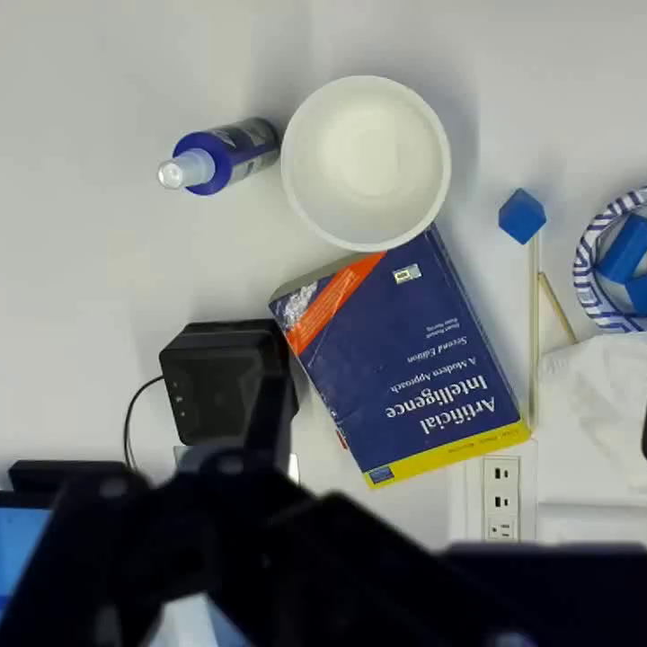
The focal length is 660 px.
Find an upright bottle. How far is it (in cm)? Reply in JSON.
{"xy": [246, 146], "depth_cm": 58.3}
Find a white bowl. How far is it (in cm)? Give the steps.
Pixel: (368, 162)
Edges: (302, 103), (431, 223)
Span in pixels = sqrt((431 - 302)^2 + (223 - 103)^2) = 176 px
Physical span: about 16.1 cm
Depth = focal length * physical span / span in pixels = 660 * 16.1 / 176 = 60.4 cm
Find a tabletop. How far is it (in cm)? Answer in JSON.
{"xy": [32, 252], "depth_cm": 77.0}
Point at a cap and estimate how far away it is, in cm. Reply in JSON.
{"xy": [186, 169], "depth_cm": 50.8}
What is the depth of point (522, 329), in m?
0.682
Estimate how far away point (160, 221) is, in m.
0.722
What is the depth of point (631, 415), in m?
0.673
